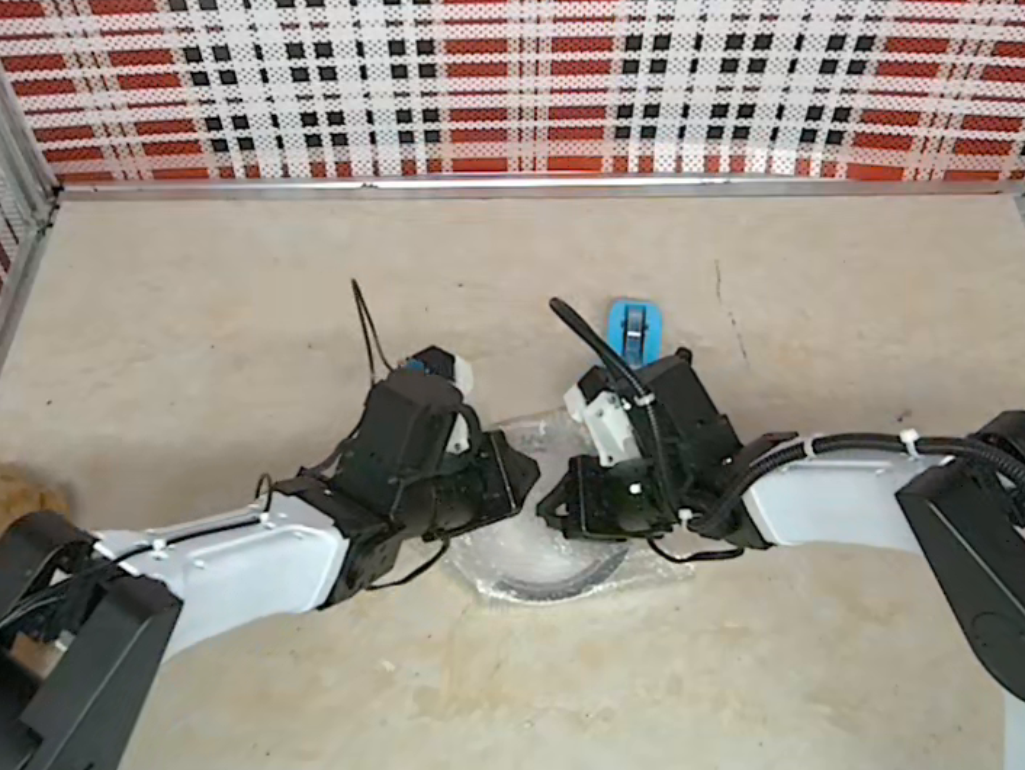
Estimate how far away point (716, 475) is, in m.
0.741
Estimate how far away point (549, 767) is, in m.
0.835
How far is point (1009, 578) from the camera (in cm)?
51.5
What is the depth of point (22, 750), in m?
0.455
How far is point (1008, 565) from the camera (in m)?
0.519
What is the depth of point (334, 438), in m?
1.029
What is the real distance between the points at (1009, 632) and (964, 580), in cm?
3.1
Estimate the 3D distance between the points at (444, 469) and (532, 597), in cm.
17.0
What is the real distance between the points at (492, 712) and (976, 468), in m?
0.465
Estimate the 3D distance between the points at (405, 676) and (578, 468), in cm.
22.6
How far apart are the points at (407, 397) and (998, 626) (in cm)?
37.7
